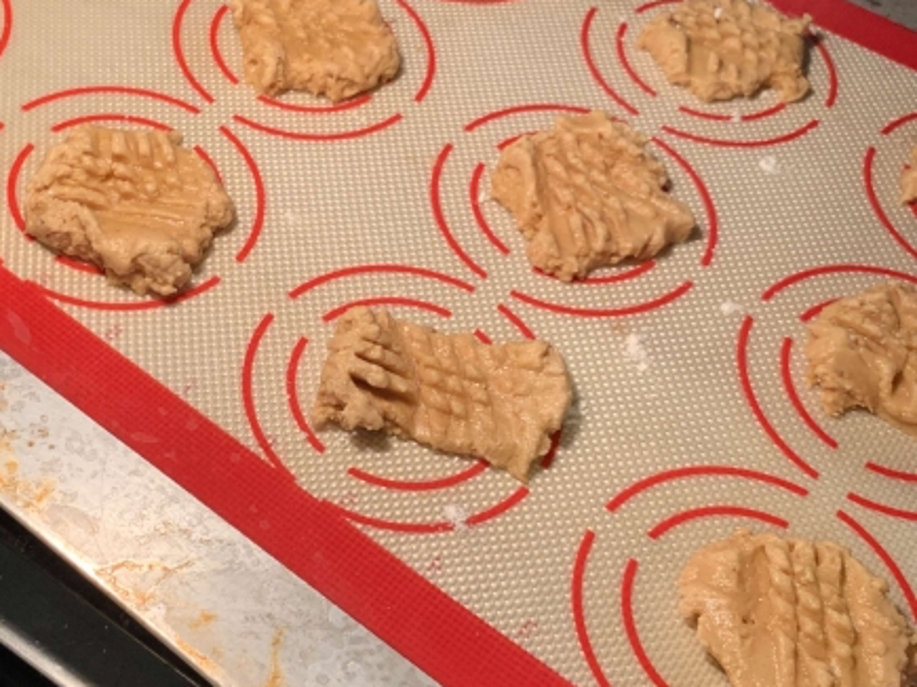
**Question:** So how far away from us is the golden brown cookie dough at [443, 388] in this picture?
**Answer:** 42.7 centimetres

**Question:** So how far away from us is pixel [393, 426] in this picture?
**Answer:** 42.1 centimetres

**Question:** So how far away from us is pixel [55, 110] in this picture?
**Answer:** 47.3 centimetres

